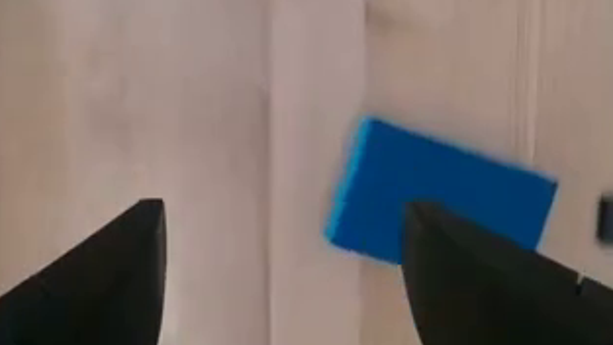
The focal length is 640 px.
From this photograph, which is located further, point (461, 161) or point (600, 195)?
point (600, 195)

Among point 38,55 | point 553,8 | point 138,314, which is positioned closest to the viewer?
point 138,314

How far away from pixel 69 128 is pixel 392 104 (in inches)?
6.08

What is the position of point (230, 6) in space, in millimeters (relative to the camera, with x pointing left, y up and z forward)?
(35, 76, 286)

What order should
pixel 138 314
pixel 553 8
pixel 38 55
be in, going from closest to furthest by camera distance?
pixel 138 314
pixel 38 55
pixel 553 8

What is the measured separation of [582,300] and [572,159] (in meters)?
0.298

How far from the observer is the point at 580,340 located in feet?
0.217

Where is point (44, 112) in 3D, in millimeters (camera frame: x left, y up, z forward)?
(117, 26, 270)

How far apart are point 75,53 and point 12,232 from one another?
3.37 inches

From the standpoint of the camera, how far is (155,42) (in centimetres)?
27.9

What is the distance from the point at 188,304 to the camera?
30.5 centimetres

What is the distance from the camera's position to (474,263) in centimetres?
8.4

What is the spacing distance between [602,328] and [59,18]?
254mm

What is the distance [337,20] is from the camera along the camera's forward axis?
30.1 centimetres

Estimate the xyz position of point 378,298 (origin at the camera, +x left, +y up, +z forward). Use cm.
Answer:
(-3.5, -6.3, 33.2)

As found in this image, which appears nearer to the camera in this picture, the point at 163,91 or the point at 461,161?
the point at 163,91

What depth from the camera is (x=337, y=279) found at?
1.064 feet

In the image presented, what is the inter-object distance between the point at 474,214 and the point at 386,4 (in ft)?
0.370

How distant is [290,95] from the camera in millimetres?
301

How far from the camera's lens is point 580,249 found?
36.1 cm

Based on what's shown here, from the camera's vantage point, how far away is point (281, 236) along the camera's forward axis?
1.023 feet

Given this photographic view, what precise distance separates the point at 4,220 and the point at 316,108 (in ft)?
0.501

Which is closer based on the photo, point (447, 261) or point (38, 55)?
point (447, 261)
